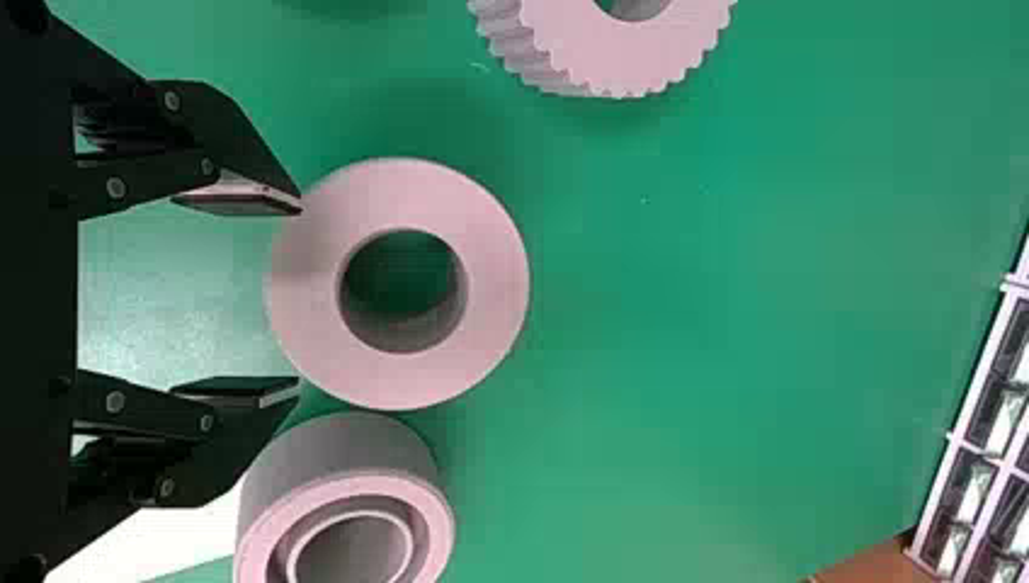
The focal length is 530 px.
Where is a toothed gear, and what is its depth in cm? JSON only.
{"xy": [581, 52], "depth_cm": 19.7}
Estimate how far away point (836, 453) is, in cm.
44.7
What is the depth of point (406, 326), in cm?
24.4
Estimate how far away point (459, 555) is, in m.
0.317
